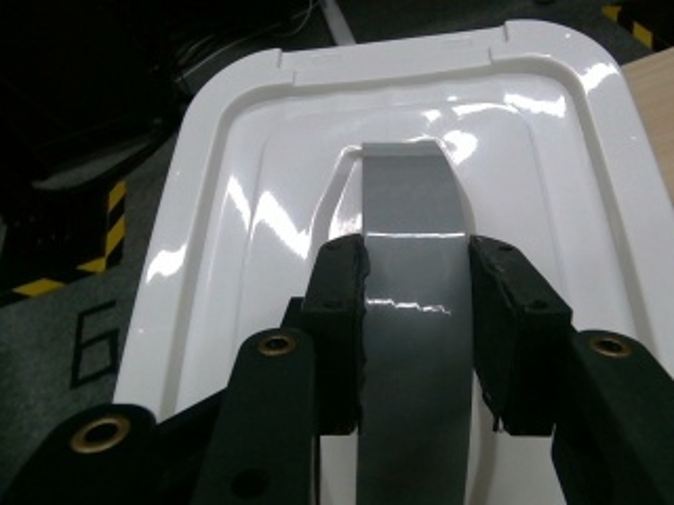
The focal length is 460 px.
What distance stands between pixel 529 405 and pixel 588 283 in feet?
0.273

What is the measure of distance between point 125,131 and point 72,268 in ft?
1.757

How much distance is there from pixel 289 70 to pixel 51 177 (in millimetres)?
1651

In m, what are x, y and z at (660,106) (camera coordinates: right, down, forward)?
(0.288, -0.131, 0.381)

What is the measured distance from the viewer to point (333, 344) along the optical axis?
7.9 cm

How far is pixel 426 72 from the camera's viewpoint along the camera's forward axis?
0.601 ft

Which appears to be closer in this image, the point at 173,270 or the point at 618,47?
the point at 173,270

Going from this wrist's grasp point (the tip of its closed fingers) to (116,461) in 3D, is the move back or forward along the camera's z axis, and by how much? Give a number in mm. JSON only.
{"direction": "back", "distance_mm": 56}

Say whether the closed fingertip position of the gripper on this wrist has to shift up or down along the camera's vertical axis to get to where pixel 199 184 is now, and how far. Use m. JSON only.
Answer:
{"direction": "up", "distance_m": 0.034}

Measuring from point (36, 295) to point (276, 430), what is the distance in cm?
146.1

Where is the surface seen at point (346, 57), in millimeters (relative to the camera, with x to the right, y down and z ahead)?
(4, -83, 194)

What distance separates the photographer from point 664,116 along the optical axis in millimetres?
373

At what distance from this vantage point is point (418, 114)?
0.180 metres

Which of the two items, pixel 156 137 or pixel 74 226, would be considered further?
pixel 156 137

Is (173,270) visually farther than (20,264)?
No

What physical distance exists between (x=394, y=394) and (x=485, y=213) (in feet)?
0.284

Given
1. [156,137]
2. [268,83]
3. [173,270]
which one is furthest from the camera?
[156,137]

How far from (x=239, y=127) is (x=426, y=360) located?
13.8cm

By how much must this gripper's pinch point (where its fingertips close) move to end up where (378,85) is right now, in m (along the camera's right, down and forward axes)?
(-0.003, -0.077, 0.076)

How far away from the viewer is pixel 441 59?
0.608 ft

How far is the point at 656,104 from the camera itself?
0.383 metres

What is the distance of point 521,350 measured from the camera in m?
0.074

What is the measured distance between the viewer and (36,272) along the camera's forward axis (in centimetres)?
131.7

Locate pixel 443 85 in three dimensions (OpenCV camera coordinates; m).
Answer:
(0.044, -0.069, 0.184)

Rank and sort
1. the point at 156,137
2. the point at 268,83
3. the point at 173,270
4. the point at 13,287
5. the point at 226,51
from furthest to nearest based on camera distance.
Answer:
the point at 226,51
the point at 156,137
the point at 13,287
the point at 268,83
the point at 173,270

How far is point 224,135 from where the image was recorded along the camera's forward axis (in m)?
0.192

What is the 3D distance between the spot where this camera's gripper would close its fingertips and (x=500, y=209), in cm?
6.5
